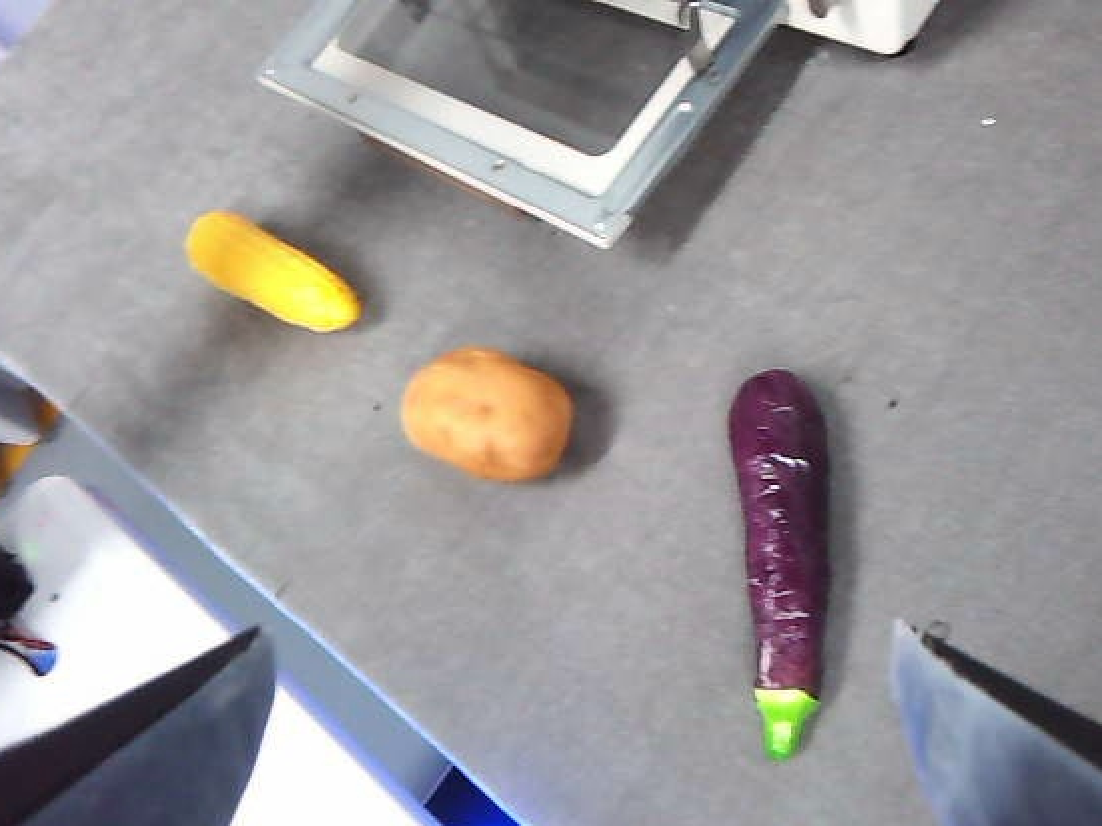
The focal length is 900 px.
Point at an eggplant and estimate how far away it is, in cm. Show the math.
Pixel: (783, 545)
Opposite edges: (745, 567), (828, 559)
Span in pixels = sqrt((828 - 745)^2 + (567 - 559)^2) = 83 px
Physical span: about 3.6 cm
Distance = focal length * physical span / span in pixels = 900 * 3.6 / 83 = 39.0 cm
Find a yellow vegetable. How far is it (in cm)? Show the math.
Pixel: (274, 272)
Opposite edges: (254, 308), (291, 244)
Span in pixels = sqrt((291 - 254)^2 + (308 - 244)^2) = 74 px
Physical span: about 4.4 cm
Distance = focal length * physical span / span in pixels = 900 * 4.4 / 74 = 53.5 cm
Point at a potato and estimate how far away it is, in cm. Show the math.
Pixel: (486, 413)
Opposite edges: (411, 379), (566, 449)
Span in pixels = sqrt((566 - 411)^2 + (449 - 379)^2) = 170 px
Physical span: about 8.7 cm
Distance = focal length * physical span / span in pixels = 900 * 8.7 / 170 = 46.1 cm
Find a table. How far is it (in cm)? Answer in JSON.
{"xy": [1061, 360], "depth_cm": 40.5}
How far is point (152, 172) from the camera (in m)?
0.642
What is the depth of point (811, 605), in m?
0.378
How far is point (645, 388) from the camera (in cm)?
46.7
